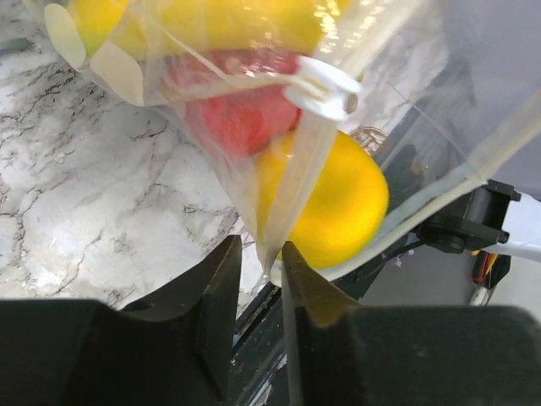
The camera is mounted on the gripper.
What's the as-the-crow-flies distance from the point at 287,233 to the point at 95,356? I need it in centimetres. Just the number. 10.3
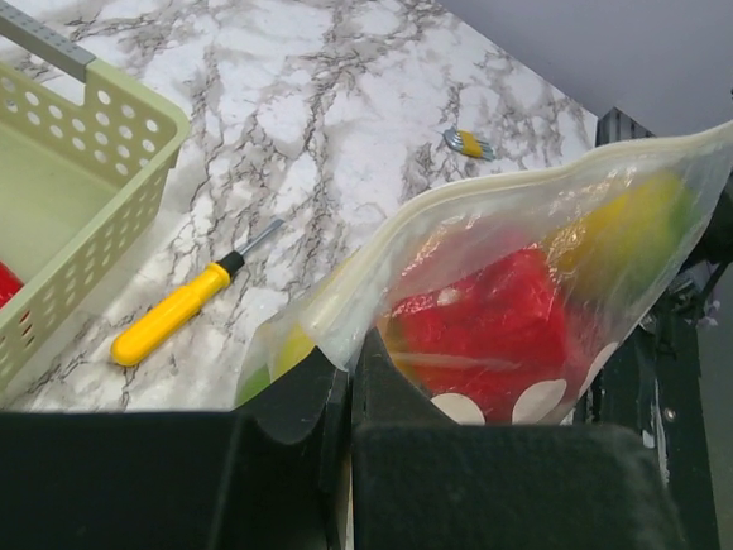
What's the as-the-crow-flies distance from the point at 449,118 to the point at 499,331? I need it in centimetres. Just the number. 42.7
